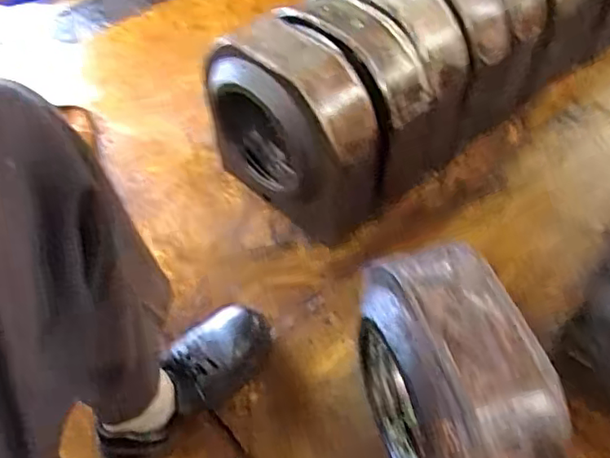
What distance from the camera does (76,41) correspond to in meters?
1.295

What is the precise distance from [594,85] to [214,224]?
2.750 feet

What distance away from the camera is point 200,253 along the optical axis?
997mm

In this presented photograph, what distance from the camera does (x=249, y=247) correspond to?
985mm

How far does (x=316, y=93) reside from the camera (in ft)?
2.780

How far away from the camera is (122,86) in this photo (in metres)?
1.245

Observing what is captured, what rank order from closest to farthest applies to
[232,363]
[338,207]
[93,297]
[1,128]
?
[1,128] → [93,297] → [232,363] → [338,207]

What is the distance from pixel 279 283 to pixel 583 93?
753 millimetres

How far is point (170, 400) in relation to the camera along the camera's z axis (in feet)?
2.405

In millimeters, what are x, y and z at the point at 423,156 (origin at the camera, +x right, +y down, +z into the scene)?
(189, -115, 964)

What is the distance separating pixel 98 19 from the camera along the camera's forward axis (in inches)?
53.30

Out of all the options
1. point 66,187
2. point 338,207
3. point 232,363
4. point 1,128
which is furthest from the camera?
point 338,207

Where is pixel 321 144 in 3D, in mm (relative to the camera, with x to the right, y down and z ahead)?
(24, -119, 852)

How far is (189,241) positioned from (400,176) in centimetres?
36.3

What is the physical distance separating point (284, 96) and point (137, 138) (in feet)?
1.325

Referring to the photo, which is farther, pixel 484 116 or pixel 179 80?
pixel 179 80

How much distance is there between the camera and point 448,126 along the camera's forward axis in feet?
3.236

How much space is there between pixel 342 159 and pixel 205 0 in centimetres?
72.2

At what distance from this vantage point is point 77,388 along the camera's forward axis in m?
0.617

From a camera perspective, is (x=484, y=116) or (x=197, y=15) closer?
(x=484, y=116)

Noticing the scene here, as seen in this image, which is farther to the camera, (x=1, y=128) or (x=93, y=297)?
(x=93, y=297)

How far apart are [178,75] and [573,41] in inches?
29.86

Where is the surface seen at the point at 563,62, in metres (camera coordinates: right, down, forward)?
(0.480, -0.310, 1.121)
